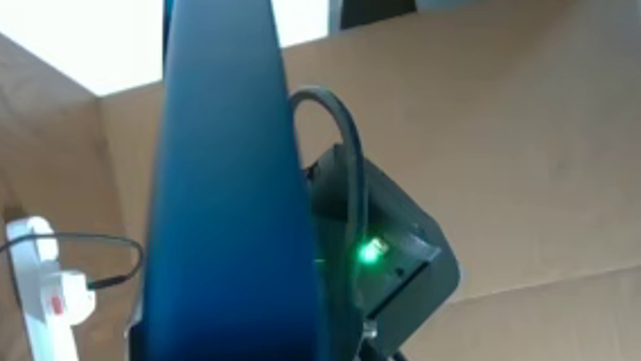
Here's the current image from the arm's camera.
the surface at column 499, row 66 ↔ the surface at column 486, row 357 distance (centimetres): 39.1
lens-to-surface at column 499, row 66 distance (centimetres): 104.7
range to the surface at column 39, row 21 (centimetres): 77.0
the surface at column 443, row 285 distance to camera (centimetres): 29.0
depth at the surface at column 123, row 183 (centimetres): 107.2
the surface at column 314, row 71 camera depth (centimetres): 104.3
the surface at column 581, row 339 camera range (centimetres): 102.5
